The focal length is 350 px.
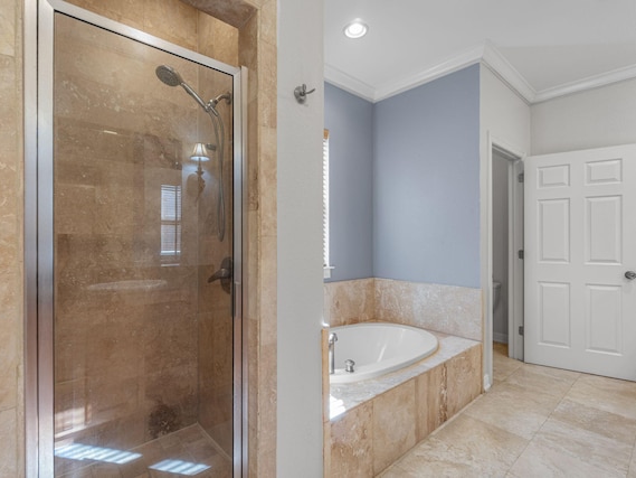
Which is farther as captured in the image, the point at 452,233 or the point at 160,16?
the point at 452,233

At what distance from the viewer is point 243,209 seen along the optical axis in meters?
1.35

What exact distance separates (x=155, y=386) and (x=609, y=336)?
356cm

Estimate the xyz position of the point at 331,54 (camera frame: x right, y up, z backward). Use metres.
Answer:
(0.10, 1.45, -2.75)

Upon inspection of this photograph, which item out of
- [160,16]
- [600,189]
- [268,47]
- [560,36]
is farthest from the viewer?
[600,189]

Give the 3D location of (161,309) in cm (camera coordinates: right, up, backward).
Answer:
(-72, -32, -158)

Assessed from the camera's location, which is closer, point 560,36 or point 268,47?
point 268,47

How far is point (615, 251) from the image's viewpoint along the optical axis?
305 cm

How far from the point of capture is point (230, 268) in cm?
140

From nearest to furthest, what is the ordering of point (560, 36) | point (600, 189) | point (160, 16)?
point (160, 16), point (560, 36), point (600, 189)

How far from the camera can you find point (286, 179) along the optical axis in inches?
53.9

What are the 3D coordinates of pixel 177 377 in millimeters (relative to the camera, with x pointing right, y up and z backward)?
(-654, -642, -1596)

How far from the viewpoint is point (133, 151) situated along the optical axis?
1.49m

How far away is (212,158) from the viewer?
1.45 m

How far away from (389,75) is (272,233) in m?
2.41

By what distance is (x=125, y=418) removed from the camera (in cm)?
151

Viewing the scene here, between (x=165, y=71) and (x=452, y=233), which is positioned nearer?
(x=165, y=71)

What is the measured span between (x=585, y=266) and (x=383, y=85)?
2.40 m

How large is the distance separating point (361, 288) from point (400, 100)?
5.78 ft

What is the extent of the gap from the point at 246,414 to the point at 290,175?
94cm

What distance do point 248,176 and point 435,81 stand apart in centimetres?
236

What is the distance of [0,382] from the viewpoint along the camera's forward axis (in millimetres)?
789

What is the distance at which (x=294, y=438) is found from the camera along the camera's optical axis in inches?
54.9
